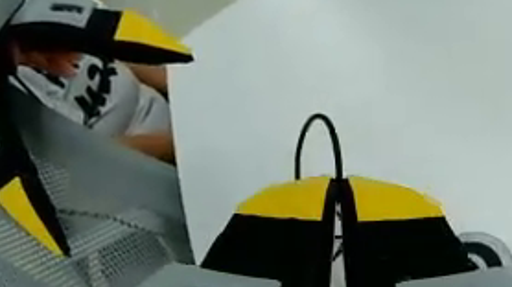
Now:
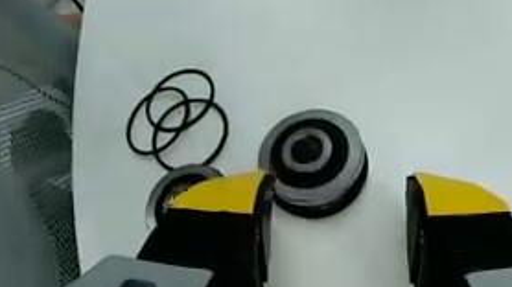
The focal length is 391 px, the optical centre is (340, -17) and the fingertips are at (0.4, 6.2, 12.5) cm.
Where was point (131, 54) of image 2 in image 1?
[227, 174]
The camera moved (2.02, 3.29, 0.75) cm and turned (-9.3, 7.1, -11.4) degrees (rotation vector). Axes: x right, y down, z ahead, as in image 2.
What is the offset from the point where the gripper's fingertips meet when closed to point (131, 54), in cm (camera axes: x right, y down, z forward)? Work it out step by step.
In image 1: (227, 174)
Lens distortion: too large to triangulate
Estimated depth ≈ 23.1 cm
Right of the camera ≈ -13.9 cm
Down from the camera ≈ 4.7 cm
From the fingertips = (right, down, depth) − fingertips = (-13.9, 4.7, 23.1) − (0.4, 6.2, 12.5) = (-14.3, -1.5, 10.6) cm
Would the fingertips close on that exact spot? no
